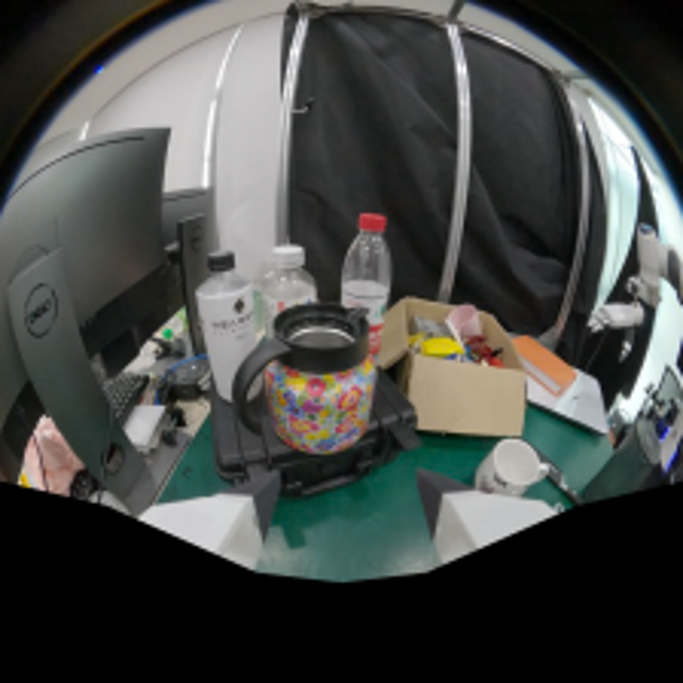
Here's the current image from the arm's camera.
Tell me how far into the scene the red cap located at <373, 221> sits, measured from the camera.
About 286 millimetres

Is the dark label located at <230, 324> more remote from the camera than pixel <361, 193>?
No

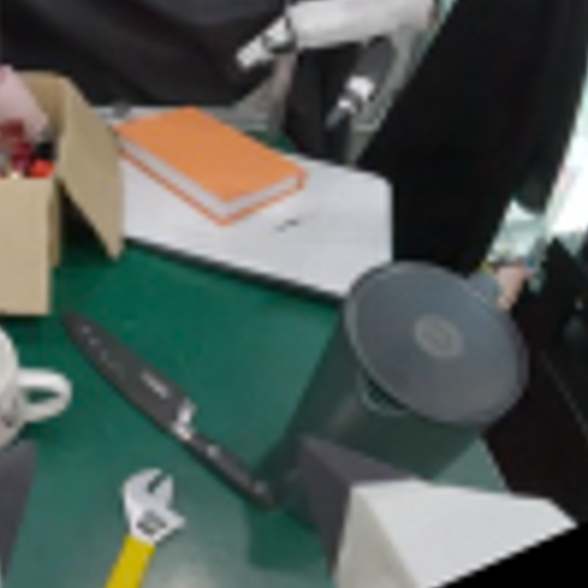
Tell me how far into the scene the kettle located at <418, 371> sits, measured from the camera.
About 290 millimetres

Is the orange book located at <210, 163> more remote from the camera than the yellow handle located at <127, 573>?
Yes

